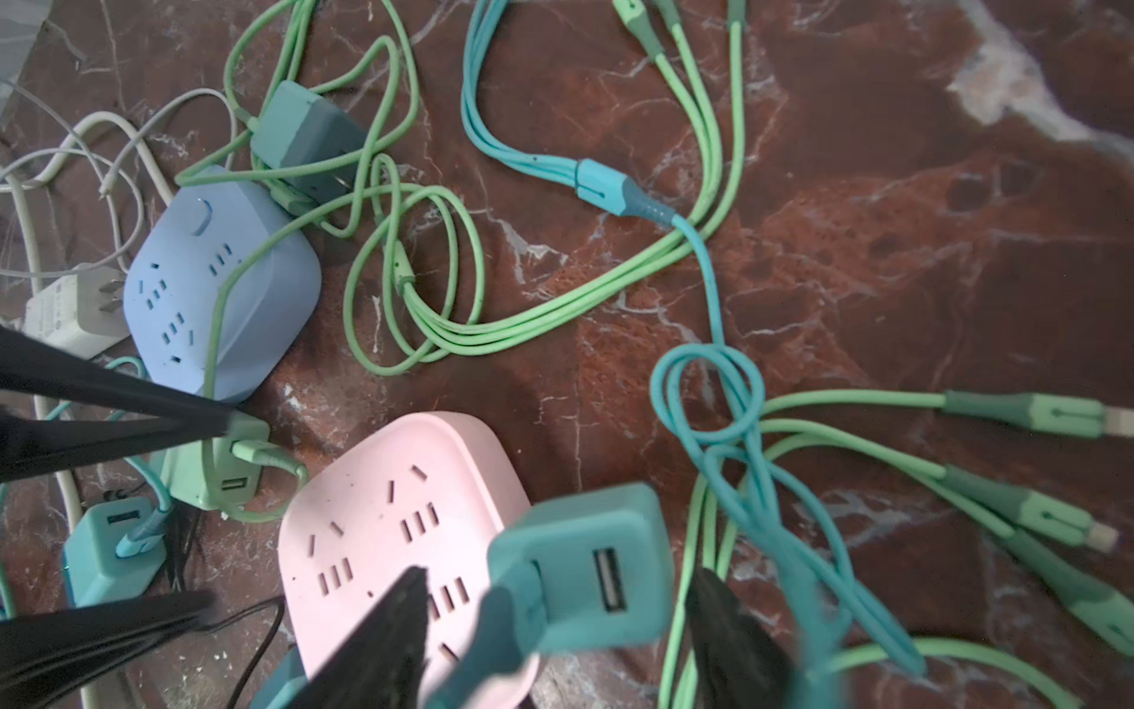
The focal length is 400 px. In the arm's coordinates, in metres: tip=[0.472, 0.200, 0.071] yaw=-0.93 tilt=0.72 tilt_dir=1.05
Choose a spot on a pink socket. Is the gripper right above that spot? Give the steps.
Pink socket: at (380, 539)
Spot straight below the gripper: (547, 584)
Offset right in the picture ≈ -0.075 m
Offset up in the picture ≈ -0.002 m
Picture right, in the arm's axes = (cos(yaw), sin(yaw)) = (cos(-0.93), sin(-0.93)) = (0.598, -0.802)
Picture up, in the arm's axes = (-sin(yaw), cos(yaw)) = (0.802, 0.598)
Move = offset right × picture right + offset up × picture up = -0.075 × (0.598, -0.802) + (-0.002) × (0.802, 0.598) = (-0.046, 0.059) m
New position = tip + move = (0.472, 0.200) + (-0.046, 0.059) = (0.426, 0.259) m
Distance to move = √((-0.046)² + 0.059²) = 0.075 m
Lined up (within 0.02 m)? 0.075 ≥ 0.02, so no
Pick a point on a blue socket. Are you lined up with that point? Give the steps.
Blue socket: at (214, 282)
Spot straight below the gripper: (547, 584)
Offset right in the picture ≈ -0.180 m
Offset up in the picture ≈ 0.102 m
Picture right, in the arm's axes = (cos(yaw), sin(yaw)) = (cos(-0.93), sin(-0.93)) = (0.598, -0.802)
Picture up, in the arm's axes = (-sin(yaw), cos(yaw)) = (0.802, 0.598)
Move = offset right × picture right + offset up × picture up = -0.180 × (0.598, -0.802) + 0.102 × (0.802, 0.598) = (-0.026, 0.205) m
New position = tip + move = (0.472, 0.200) + (-0.026, 0.205) = (0.446, 0.405) m
Distance to move = √((-0.026)² + 0.205²) = 0.207 m
Lined up (within 0.02 m)? 0.207 ≥ 0.02, so no
